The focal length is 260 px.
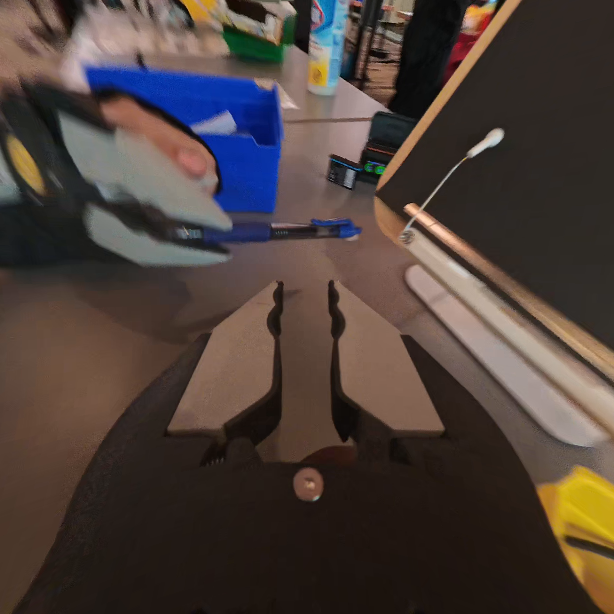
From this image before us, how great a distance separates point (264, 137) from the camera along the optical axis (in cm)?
45.5

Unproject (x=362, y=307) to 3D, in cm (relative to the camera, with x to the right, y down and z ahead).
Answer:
(2.4, 0.0, 10.9)

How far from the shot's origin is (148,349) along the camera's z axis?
23.6 cm

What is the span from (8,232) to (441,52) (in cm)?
192.5

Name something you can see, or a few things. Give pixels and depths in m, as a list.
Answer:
- grey worktop [315,206]: 0.399 m
- blue pen [282,231]: 0.153 m
- blue bin [239,139]: 0.283 m

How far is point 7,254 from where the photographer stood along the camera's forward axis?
25.4 cm

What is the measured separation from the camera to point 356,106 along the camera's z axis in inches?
27.33

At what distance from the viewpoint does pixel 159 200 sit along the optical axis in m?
0.120

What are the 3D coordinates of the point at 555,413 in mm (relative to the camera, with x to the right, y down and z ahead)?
(222, 95, 229)

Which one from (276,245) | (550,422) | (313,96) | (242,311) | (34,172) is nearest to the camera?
(242,311)

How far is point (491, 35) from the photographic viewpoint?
194mm

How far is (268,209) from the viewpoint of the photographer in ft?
1.205

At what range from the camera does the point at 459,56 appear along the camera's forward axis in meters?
1.809

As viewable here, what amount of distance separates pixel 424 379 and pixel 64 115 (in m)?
0.198

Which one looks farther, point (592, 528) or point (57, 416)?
point (57, 416)

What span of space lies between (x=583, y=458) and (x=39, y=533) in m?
0.398

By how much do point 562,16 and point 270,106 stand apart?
369 mm

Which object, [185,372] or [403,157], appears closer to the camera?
[185,372]
